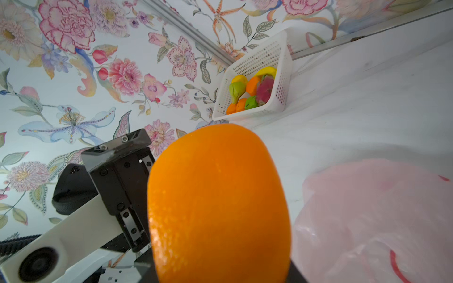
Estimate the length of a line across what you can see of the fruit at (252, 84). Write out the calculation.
True size ≈ 7.5 cm
Edge pixels: (249, 94), (255, 76)
Size in the image = √((255 - 249)² + (94 - 76)²) = 19 px
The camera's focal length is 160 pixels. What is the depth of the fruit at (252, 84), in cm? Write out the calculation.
Distance from the camera = focal length · true size / size in the image = 160 · 7.5 / 19 = 63.2 cm
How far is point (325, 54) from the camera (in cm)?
47.1
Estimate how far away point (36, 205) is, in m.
0.541
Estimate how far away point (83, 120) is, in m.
0.580
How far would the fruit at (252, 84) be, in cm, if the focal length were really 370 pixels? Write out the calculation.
Distance from the camera = focal length · true size / size in the image = 370 · 7.5 / 19 = 146.1 cm
